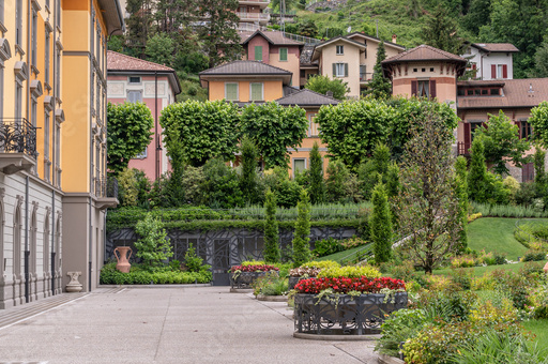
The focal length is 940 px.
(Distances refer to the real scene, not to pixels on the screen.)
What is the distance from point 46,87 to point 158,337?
790 inches

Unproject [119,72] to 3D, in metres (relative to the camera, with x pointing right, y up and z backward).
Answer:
(-11.63, 8.26, -71.30)

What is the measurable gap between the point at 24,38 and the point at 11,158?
625cm

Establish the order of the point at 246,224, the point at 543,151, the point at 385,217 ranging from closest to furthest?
the point at 385,217, the point at 246,224, the point at 543,151

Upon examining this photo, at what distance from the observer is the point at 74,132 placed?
41.8 meters

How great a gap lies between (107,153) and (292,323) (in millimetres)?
37044

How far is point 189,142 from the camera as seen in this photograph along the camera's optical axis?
59142 mm

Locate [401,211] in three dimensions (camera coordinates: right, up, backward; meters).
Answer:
(4.42, -1.02, -32.46)

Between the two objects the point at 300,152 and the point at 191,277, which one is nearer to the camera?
the point at 191,277

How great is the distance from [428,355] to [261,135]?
48.8 m

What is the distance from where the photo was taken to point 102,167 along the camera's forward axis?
50417 millimetres

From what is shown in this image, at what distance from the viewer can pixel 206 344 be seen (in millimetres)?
16519

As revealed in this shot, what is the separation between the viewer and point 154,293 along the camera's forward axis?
1499 inches

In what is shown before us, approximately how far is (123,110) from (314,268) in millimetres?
37406

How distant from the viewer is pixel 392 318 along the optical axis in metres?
14.4

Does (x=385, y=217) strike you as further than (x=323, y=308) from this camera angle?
Yes

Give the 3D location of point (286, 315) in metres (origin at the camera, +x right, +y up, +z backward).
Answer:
(0.32, -3.37, -23.94)

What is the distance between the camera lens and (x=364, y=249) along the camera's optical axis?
48.9 meters

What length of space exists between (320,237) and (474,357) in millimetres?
41512

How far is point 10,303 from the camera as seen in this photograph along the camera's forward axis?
28.8 m

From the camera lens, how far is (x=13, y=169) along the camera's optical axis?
90.7ft

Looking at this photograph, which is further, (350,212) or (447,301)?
(350,212)

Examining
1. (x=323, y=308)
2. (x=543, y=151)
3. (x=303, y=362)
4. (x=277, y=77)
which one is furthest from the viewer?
(x=277, y=77)
